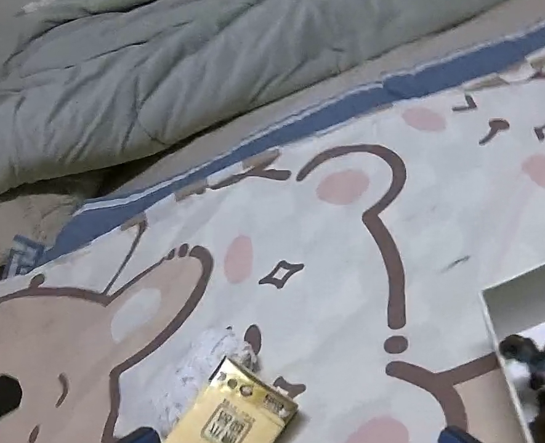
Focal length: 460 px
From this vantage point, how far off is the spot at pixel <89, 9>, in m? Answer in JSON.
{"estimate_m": 0.775}

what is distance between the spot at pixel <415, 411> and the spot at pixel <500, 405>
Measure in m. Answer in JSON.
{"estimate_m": 0.049}

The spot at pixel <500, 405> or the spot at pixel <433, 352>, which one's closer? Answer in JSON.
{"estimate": "spot at pixel <500, 405>"}

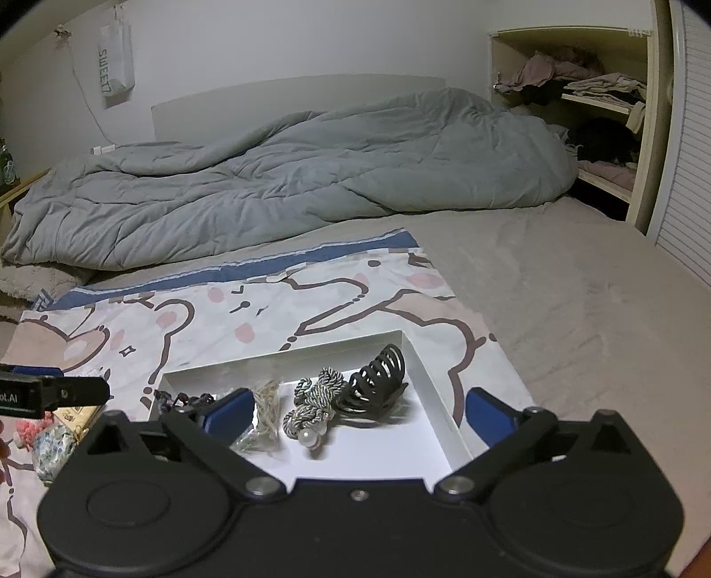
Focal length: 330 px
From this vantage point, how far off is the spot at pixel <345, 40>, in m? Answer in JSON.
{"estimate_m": 0.945}

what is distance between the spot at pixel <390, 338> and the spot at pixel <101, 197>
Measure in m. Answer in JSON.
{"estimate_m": 0.923}

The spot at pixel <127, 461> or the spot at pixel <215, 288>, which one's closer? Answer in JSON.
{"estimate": "spot at pixel <127, 461>"}

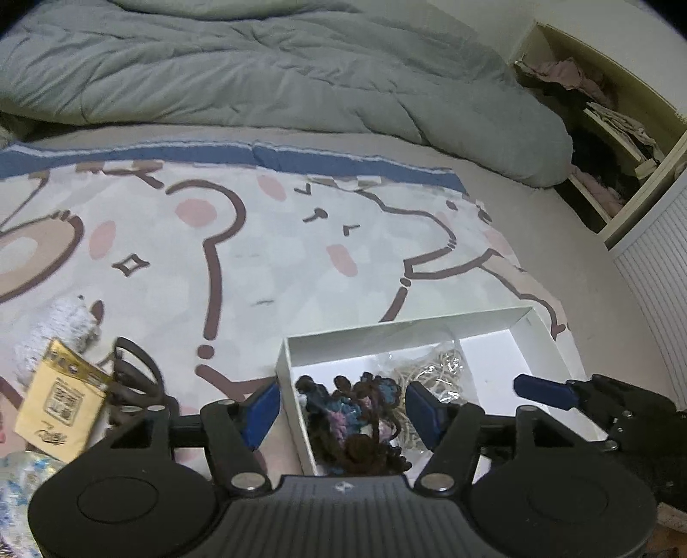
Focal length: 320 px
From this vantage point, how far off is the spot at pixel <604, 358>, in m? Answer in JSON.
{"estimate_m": 0.486}

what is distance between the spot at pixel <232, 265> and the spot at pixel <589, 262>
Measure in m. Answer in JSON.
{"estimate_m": 0.900}

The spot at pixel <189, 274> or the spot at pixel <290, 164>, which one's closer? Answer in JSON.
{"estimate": "spot at pixel <189, 274>"}

